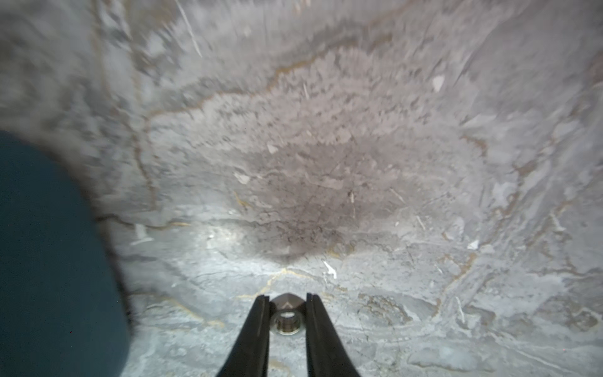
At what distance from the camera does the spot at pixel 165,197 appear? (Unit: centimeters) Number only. 10
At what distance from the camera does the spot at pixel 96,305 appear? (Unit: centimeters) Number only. 9
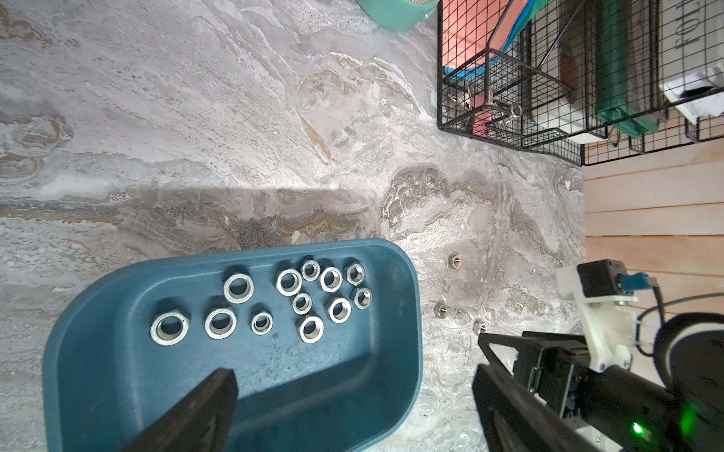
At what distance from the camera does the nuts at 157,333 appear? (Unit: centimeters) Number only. 19
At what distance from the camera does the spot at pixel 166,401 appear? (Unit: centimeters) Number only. 20
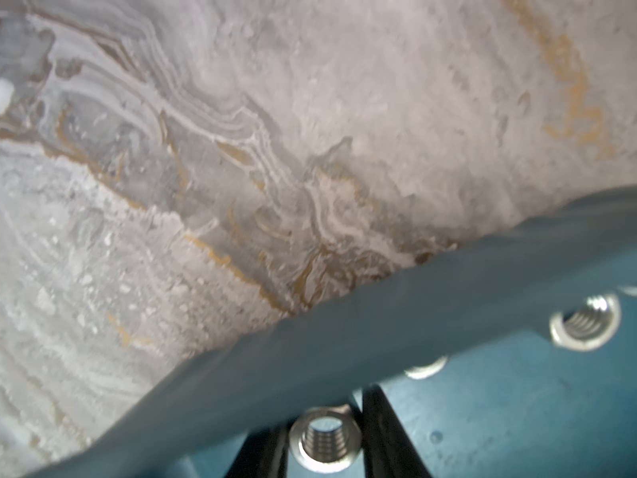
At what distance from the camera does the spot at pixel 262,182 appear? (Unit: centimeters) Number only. 10
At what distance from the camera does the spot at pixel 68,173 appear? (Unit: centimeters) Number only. 10
